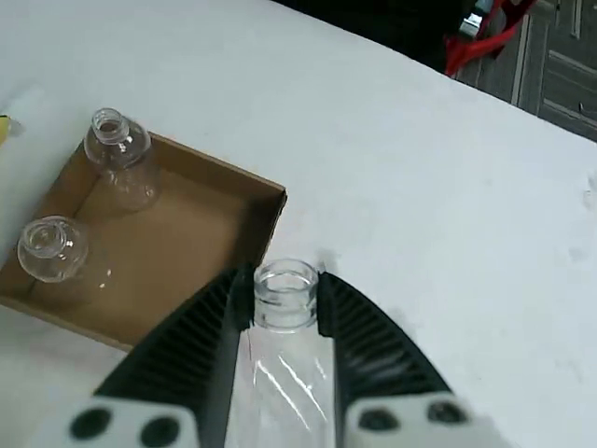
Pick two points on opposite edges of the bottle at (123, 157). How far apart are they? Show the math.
True size ≈ 4.1 cm
Opposite edges: (101, 173), (151, 139)
Apparent size = √((151 - 101)² + (173 - 139)²) = 60 px
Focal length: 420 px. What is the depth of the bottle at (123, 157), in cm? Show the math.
Distance = focal length × true size / apparent size = 420 × 4.1 / 60 = 28.7 cm
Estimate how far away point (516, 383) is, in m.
0.363
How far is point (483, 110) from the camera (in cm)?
46.1
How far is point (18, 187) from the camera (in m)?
0.361
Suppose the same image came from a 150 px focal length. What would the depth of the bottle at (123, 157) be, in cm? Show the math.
Distance = focal length × true size / apparent size = 150 × 4.1 / 60 = 10.2 cm
